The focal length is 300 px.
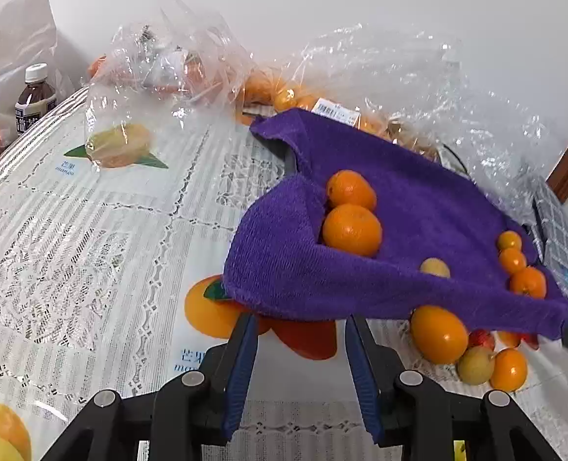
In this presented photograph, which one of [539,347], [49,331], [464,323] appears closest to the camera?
[49,331]

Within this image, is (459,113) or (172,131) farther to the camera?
(459,113)

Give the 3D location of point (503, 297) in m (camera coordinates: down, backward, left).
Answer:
(0.049, -0.180, -0.166)

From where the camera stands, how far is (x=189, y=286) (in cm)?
15.1

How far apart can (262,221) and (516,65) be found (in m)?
0.611

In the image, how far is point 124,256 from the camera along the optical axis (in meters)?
0.150

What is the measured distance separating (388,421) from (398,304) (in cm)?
11.8

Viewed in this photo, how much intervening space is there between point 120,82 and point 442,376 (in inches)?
13.18

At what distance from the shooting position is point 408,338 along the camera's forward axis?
0.174m

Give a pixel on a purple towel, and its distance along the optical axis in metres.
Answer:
(409,243), 0.244 metres

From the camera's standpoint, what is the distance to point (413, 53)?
33.9 centimetres

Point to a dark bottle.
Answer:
(35,101)

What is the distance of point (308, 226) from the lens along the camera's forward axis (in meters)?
0.158

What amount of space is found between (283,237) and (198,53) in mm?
238

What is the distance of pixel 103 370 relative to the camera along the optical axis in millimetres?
103

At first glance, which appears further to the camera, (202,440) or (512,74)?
(512,74)

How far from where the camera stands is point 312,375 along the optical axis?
0.136 meters

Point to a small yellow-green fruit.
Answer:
[435, 267]

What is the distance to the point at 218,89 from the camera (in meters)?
0.295

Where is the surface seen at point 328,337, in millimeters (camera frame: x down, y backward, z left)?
(58, -156, -24)
